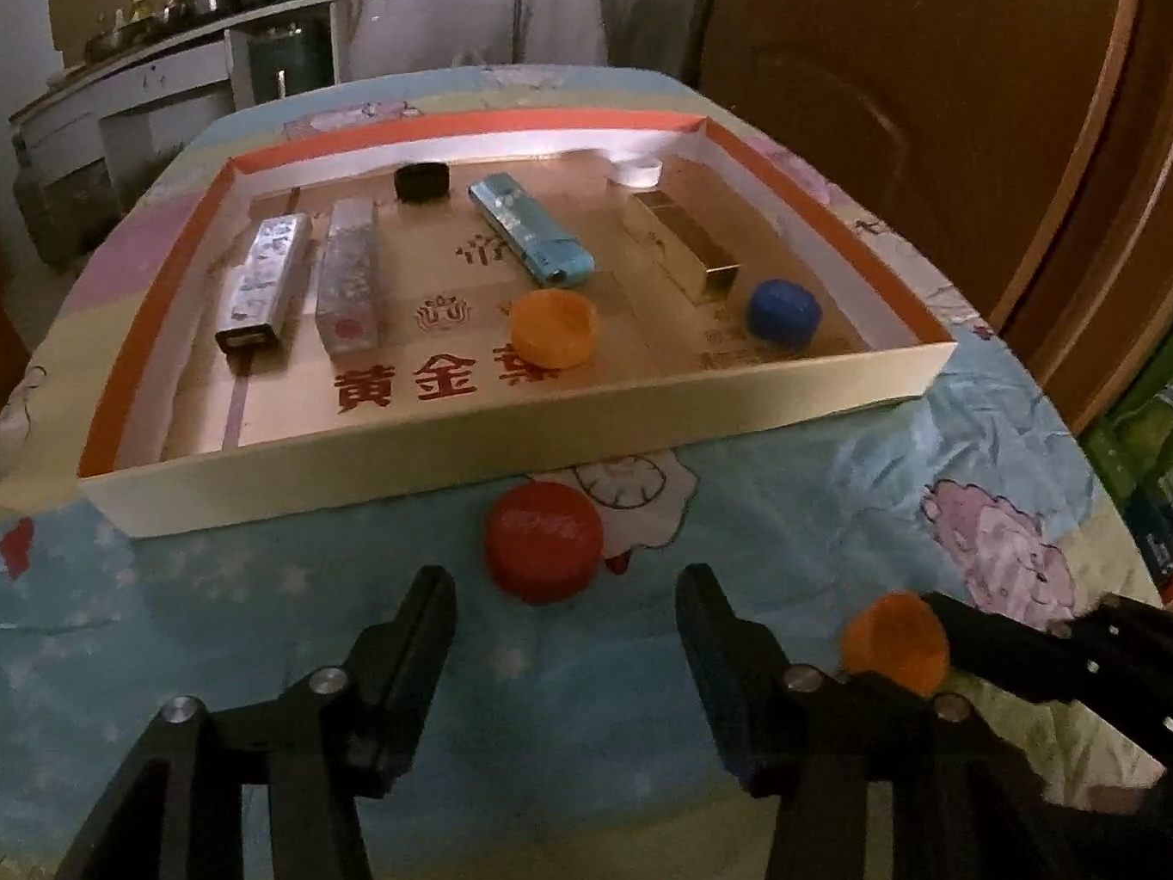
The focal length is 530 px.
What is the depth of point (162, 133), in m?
1.201
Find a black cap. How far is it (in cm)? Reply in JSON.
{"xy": [423, 181], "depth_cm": 24.2}
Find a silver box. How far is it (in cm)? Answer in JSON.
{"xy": [267, 283], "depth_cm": 17.6}
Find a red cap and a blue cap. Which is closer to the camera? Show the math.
Red cap: pixel (546, 541), depth ≈ 12.6 cm
Blue cap: pixel (784, 309), depth ≈ 19.0 cm
Depths: 12.6 < 19.0
Answer: red cap
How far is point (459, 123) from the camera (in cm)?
25.9
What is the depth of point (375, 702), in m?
0.072
